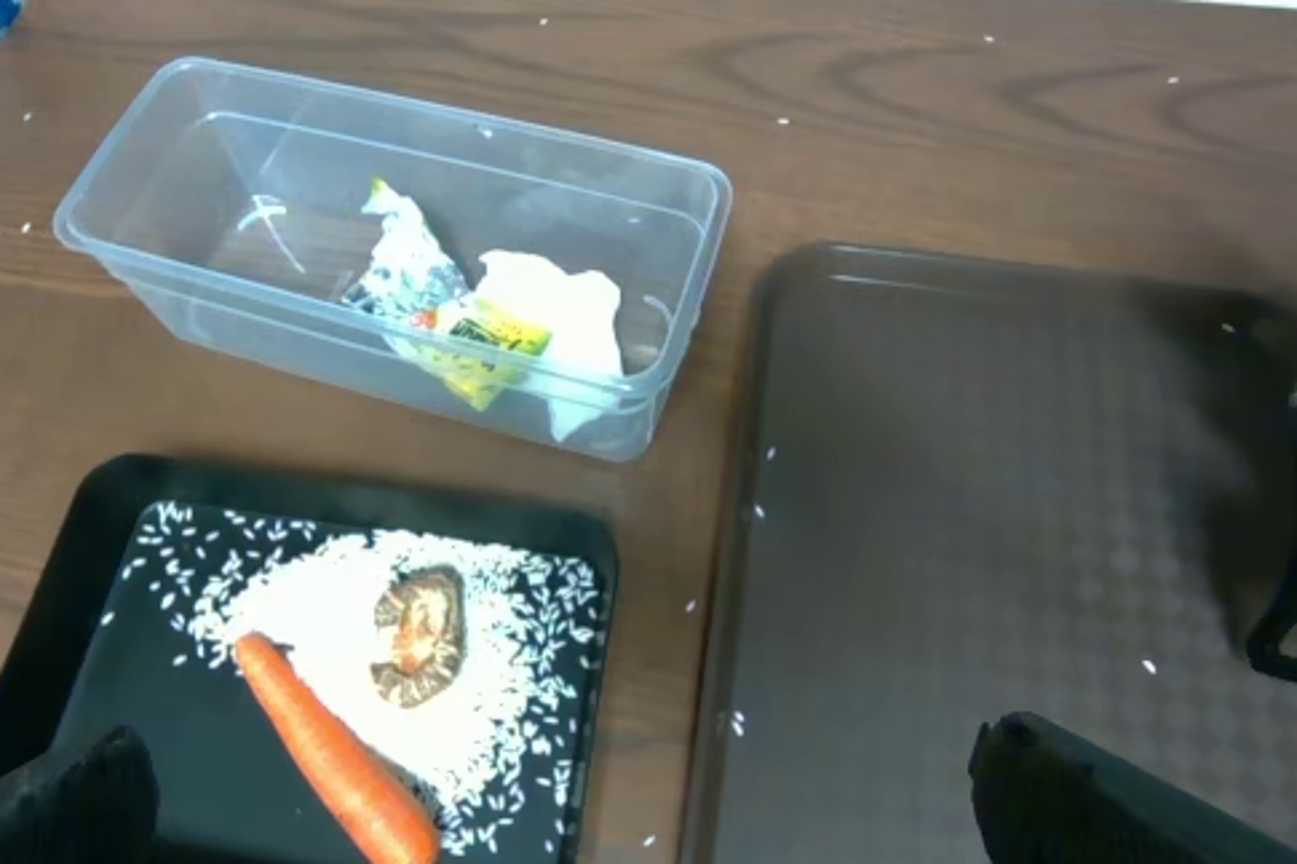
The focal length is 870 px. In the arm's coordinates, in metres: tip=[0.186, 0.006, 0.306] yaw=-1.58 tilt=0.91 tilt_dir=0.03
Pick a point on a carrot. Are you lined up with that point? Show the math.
Carrot: pixel (373, 803)
Where the gripper would land, going straight down: (588, 847)
Error right in the picture ≈ -0.090 m
Error up in the picture ≈ 0.015 m
Picture right, in the arm's axes = (cos(yaw), sin(yaw)) = (cos(-1.58), sin(-1.58)) = (-0.009, -1.000)
Picture up, in the arm's axes = (-sin(yaw), cos(yaw)) = (1.000, -0.009)
Move = error right × picture right + error up × picture up = -0.090 × (-0.009, -1.000) + 0.015 × (1.000, -0.009) = (0.016, 0.090) m
New position = tip + move = (0.186, 0.006) + (0.016, 0.090) = (0.202, 0.096) m
Length of the move = √(0.016² + 0.090²) = 0.091 m
Lined up (within 0.02 m)? 0.091 ≥ 0.02, so no
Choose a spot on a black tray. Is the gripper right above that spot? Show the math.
Black tray: pixel (252, 846)
Where the gripper would land, going straight down: (588, 847)
Error right in the picture ≈ -0.149 m
Error up in the picture ≈ -0.002 m
Picture right, in the arm's axes = (cos(yaw), sin(yaw)) = (cos(-1.58), sin(-1.58)) = (-0.009, -1.000)
Picture up, in the arm's axes = (-sin(yaw), cos(yaw)) = (1.000, -0.009)
Move = error right × picture right + error up × picture up = -0.149 × (-0.009, -1.000) + (-0.002) × (1.000, -0.009) = (-0.001, 0.149) m
New position = tip + move = (0.186, 0.006) + (-0.001, 0.149) = (0.185, 0.155) m
Length of the move = √((-0.001)² + 0.149²) = 0.149 m
Lined up (within 0.02 m)? 0.149 ≥ 0.02, so no
